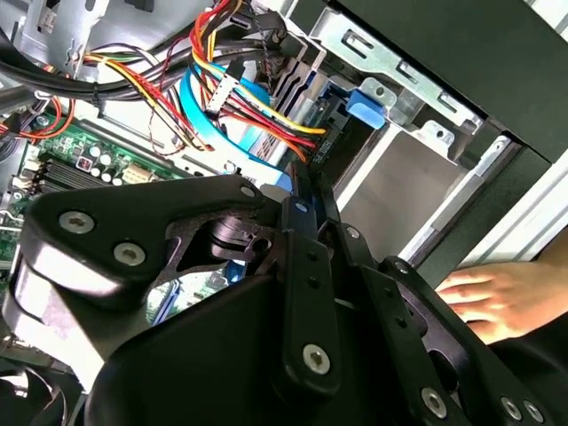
> Estimate how far from the lens the point at x=495, y=322 is.
a) 74.5 centimeters
b) 144.2 centimeters
c) 279.1 centimeters
d) 38.5 centimeters
d)
> Based on this photo, what's the distance between the point at x=451, y=287 and the point at x=92, y=156?
a) 11.5 centimeters
b) 17.3 centimeters
c) 38.9 centimeters
d) 25.9 centimeters
c)
> If I'm looking through this camera, how far away is the point at x=451, y=287?
a) 16.5 centimeters
b) 39.9 centimeters
c) 62.1 centimeters
d) 25.7 centimeters
b)
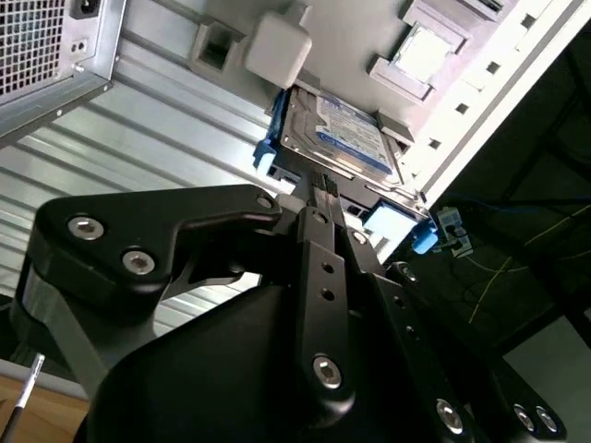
> Estimate how far from the lens the point at x=467, y=182 is.
a) 255.3 centimeters
b) 124.3 centimeters
b)
> Based on this photo, what's the distance between the point at x=424, y=27 and the point at x=519, y=187?
a) 237.1 centimeters
b) 113.7 centimeters
c) 54.5 centimeters
d) 26.1 centimeters
b)
> If I'm looking through this camera, how far away is the point at x=186, y=128?
a) 308.1 centimeters
b) 150.0 centimeters
c) 35.6 centimeters
d) 73.1 centimeters
c)
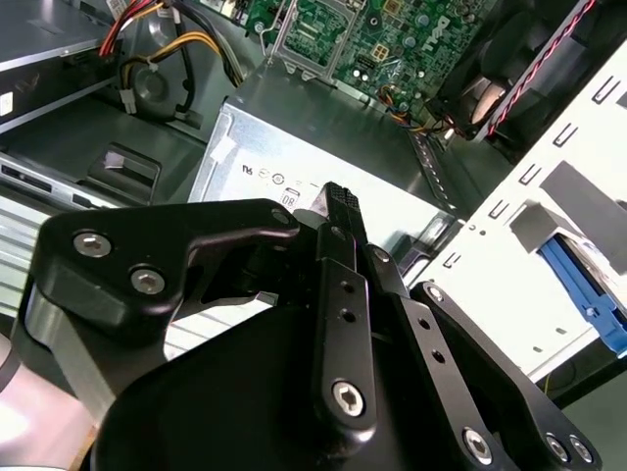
> Estimate how far from the lens the point at x=320, y=83 is.
a) 66.2 centimeters
b) 144.7 centimeters
c) 30.3 centimeters
c)
> Based on this photo, what's the distance between the point at x=320, y=83 and the point at x=264, y=320?
a) 15.5 centimeters
b) 9.3 centimeters
c) 25.8 centimeters
c)
> If I'm looking through this camera, how far away is the point at x=264, y=320?
a) 23.3 centimeters
b) 8.4 centimeters
c) 14.0 centimeters
b)
